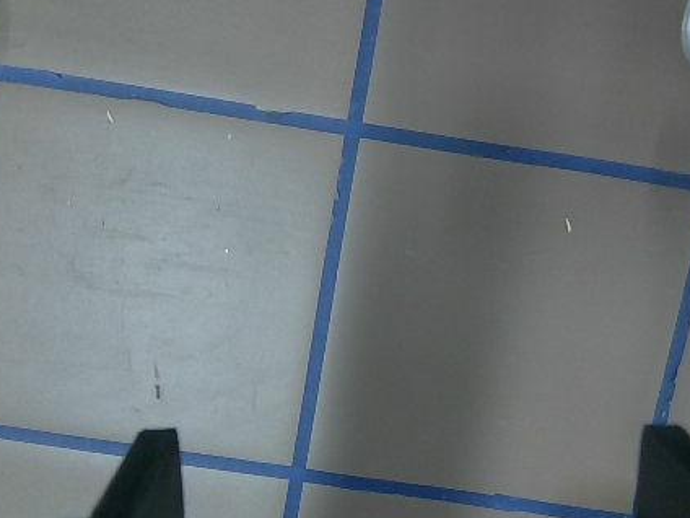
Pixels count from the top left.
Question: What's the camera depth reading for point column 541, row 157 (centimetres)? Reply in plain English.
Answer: About 49.1 cm.

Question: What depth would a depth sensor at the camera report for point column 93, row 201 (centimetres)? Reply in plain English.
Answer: 49.4 cm, roughly.

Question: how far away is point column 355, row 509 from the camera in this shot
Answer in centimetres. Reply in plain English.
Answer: Approximately 52.9 cm.

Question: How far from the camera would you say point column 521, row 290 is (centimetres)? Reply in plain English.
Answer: That's 50.5 cm.

